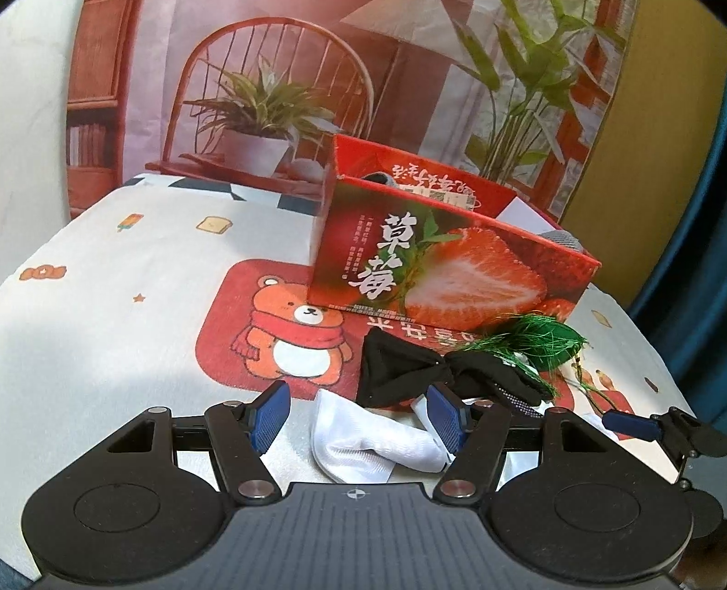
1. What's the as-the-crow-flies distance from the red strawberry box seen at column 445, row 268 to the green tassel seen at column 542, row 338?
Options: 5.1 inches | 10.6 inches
5.1 inches
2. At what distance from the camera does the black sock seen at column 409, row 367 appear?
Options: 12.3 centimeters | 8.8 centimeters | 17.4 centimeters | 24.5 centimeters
24.5 centimeters
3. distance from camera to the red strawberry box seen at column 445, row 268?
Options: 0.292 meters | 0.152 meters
0.292 meters
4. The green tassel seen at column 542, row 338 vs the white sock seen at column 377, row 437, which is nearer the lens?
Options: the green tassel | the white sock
the white sock
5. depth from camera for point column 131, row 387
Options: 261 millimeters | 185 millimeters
185 millimeters
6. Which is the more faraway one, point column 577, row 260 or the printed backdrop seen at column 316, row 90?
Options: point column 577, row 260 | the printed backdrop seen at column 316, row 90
the printed backdrop seen at column 316, row 90
